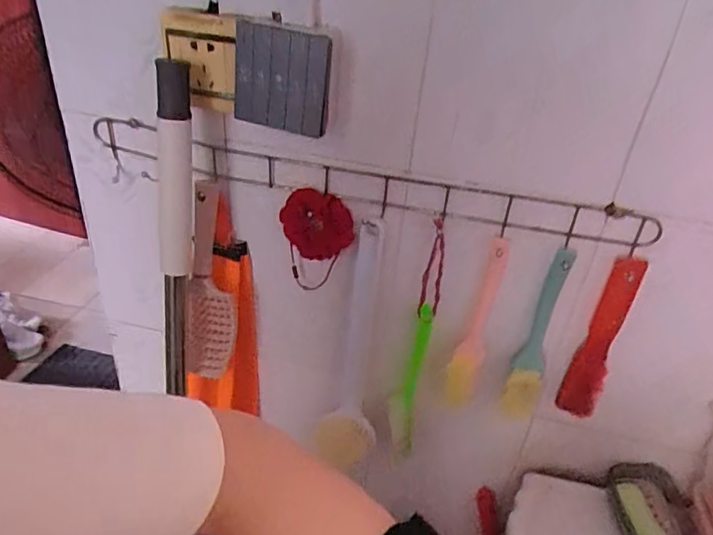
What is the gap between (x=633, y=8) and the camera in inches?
16.79

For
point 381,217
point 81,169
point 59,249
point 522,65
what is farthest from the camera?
point 59,249

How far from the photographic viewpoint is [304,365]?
722mm

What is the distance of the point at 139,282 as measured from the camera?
2.375ft

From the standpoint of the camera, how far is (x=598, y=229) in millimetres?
528

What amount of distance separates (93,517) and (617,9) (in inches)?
18.54

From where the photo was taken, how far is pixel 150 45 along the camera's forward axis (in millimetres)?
527

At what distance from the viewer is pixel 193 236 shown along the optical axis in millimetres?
647

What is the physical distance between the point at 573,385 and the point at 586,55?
0.351m

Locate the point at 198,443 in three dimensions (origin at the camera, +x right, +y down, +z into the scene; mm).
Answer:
(-71, 80, 257)

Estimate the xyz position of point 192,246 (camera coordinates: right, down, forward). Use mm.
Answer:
(-190, -25, 656)

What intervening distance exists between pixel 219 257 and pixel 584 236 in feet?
1.305

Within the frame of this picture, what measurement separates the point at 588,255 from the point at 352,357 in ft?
1.015

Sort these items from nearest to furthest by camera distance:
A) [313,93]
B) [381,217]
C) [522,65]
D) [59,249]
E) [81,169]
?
[522,65], [313,93], [381,217], [81,169], [59,249]

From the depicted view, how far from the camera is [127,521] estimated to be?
23.4 cm

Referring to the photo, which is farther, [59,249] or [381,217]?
[59,249]

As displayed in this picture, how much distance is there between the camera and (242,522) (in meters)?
0.285

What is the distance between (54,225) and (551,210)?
1.902 metres

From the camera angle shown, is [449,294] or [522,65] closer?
[522,65]

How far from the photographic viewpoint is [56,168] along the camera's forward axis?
3.500ft

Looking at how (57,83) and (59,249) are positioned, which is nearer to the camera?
(57,83)

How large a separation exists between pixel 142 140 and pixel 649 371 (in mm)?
613

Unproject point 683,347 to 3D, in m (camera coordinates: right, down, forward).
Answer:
(0.350, 0.085, 0.591)
